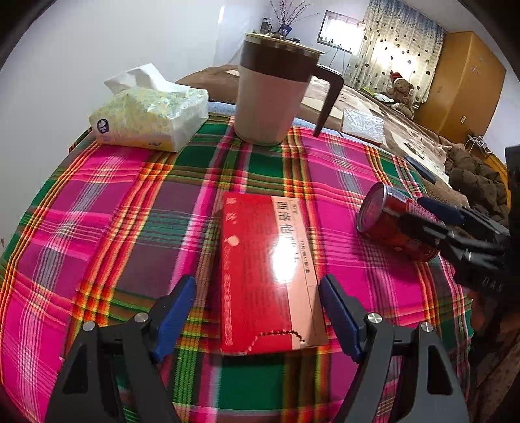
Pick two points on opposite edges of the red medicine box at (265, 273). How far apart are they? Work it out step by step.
Actual span ~ 5.6 cm
Opposite edges: (221, 274), (315, 272)
Span in the image = sqrt((315 - 221)**2 + (274 - 272)**2) = 94 px
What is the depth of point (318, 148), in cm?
24.8
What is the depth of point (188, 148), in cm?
20.5
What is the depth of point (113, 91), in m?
0.159
